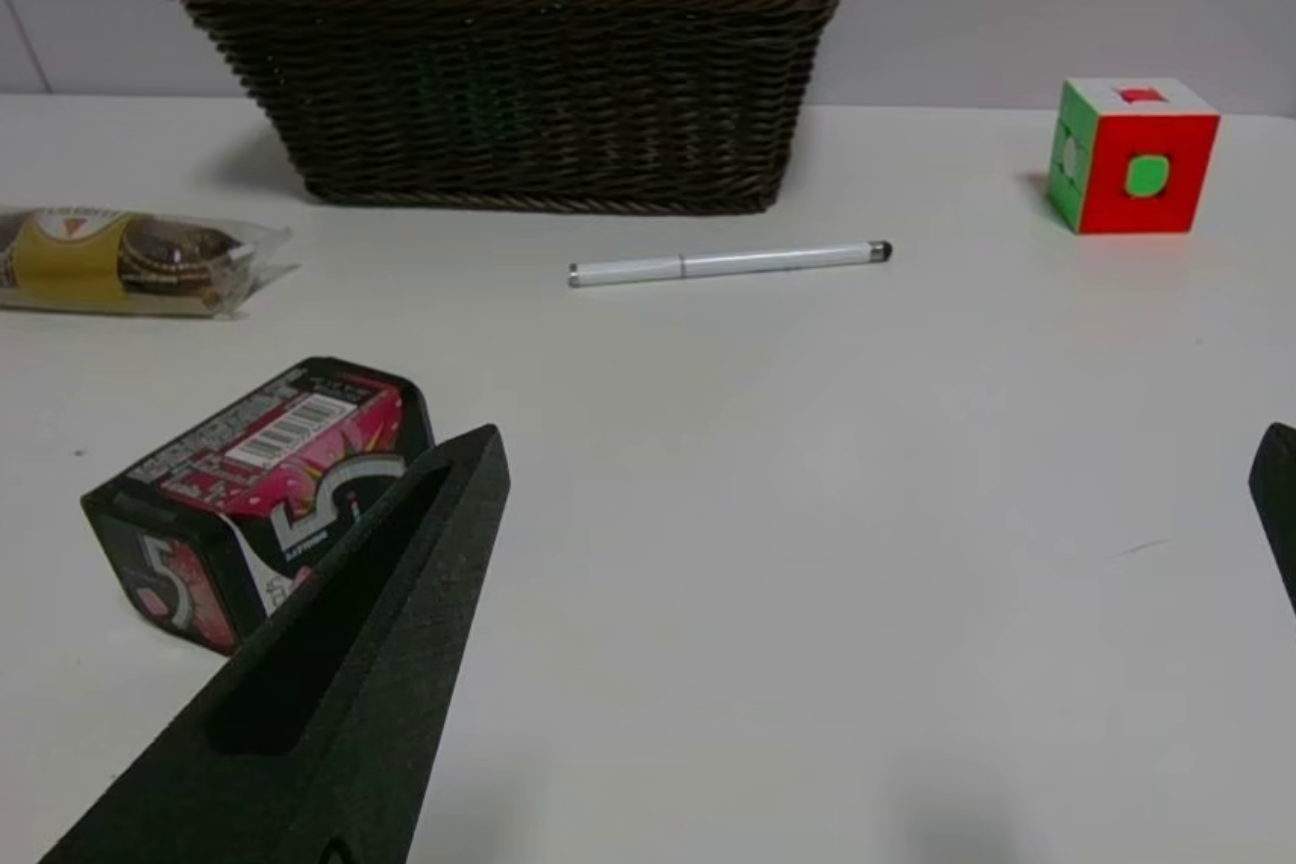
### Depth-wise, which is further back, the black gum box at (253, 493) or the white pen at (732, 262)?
The white pen.

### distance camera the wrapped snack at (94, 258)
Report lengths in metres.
0.369 metres.

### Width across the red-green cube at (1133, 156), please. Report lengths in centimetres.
7.4 centimetres.

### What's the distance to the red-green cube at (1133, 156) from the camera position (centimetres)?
44.3 centimetres.

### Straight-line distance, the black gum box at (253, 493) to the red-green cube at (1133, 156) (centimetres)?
38.4 centimetres.

